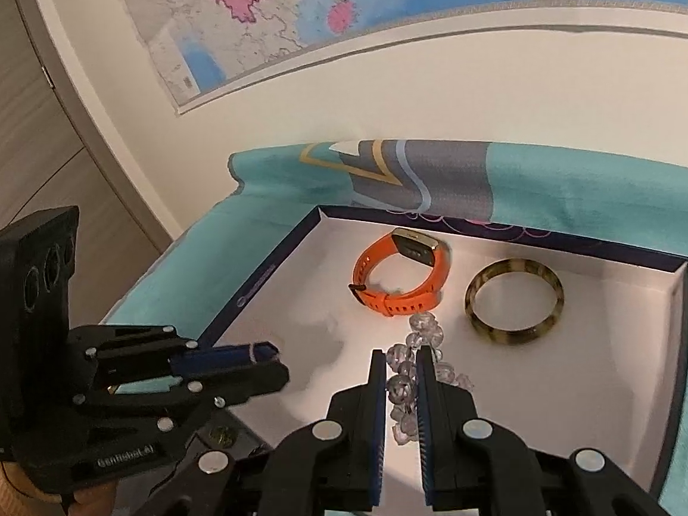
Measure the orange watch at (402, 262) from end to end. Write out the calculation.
Actual size ≈ 6.4 cm
Endpoints: (386, 315), (413, 230)
Apparent size = √((413 - 386)² + (315 - 230)²) = 89 px
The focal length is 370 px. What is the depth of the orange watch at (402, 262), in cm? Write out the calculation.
Depth = focal length · actual size / apparent size = 370 · 6.4 / 89 = 26.6 cm
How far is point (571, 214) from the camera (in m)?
0.257
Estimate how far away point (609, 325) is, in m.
0.184
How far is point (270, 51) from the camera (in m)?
0.342
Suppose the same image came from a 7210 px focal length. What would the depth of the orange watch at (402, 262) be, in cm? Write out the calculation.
Depth = focal length · actual size / apparent size = 7210 · 6.4 / 89 = 518.5 cm
